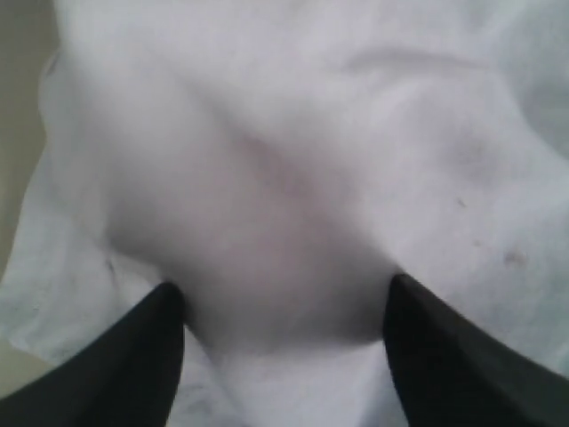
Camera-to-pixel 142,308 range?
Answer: About 3.9 inches.
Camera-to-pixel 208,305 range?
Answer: About 5.0 inches.
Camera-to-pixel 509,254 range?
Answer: About 5.1 inches.
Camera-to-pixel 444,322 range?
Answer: About 3.6 inches.
